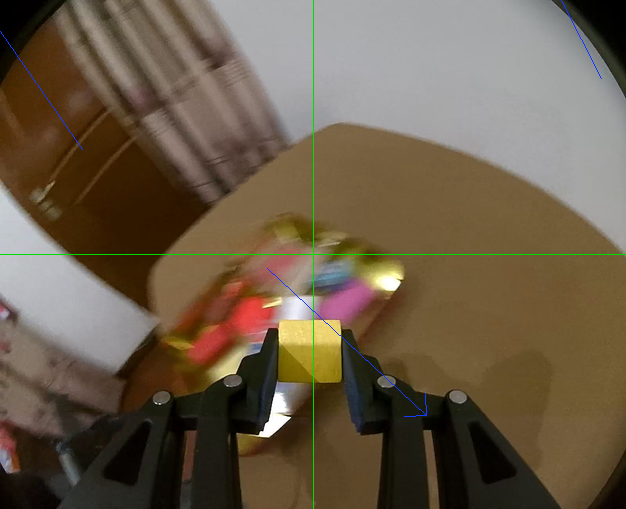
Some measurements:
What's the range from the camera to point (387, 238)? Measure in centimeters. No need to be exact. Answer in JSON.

{"answer_cm": 29}

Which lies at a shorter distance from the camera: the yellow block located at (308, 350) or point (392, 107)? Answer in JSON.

{"answer": "yellow block located at (308, 350)"}

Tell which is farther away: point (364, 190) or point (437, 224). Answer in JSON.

{"answer": "point (364, 190)"}

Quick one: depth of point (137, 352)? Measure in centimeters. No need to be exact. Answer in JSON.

{"answer_cm": 114}

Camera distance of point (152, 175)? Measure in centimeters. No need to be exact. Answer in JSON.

{"answer_cm": 67}

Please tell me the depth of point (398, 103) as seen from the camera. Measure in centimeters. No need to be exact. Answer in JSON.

{"answer_cm": 39}

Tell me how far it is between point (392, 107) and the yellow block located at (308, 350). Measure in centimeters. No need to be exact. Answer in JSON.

{"answer_cm": 52}

